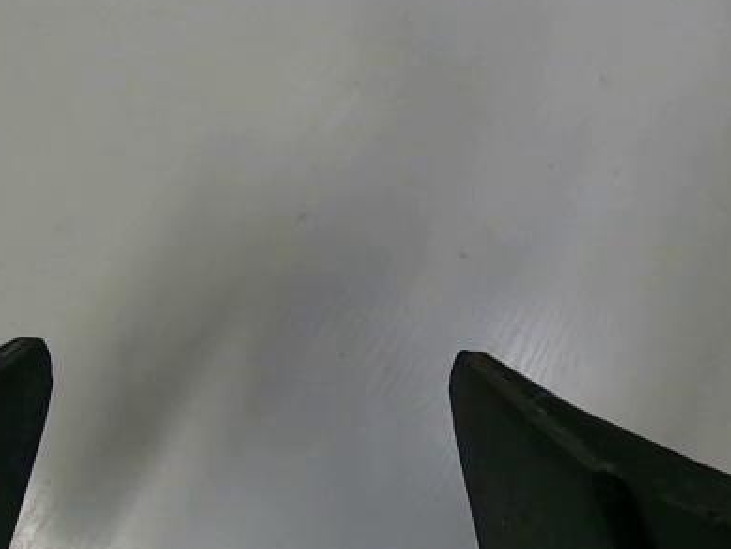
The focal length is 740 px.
Q: I want to know how far the spot at (438, 384) is from the camera. I need it in cm. Reply in plain English.
A: The distance from the camera to the spot at (438, 384) is 26.8 cm.
Q: Depth ordering question: the spot at (553, 23) in front of the spot at (190, 72) relative to the camera? Write 1 for yes and 0 for no.
A: 0
Q: From where this photo was taken, how far away is the spot at (203, 72) (cm)? Reply in plain English.
A: From the lens, the spot at (203, 72) is about 27.0 cm away.
